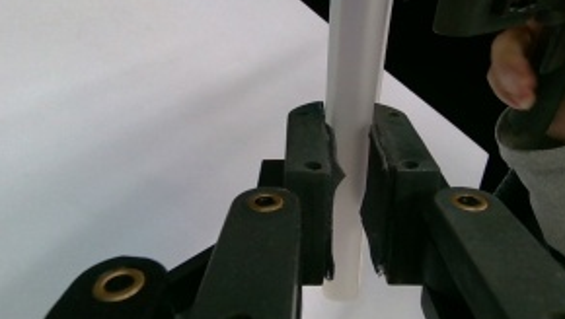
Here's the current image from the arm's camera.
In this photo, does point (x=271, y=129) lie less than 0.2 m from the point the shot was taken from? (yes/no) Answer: No.
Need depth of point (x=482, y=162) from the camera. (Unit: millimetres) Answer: 488 mm.
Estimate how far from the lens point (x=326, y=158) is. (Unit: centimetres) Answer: It's roughly 8.7 cm from the lens.
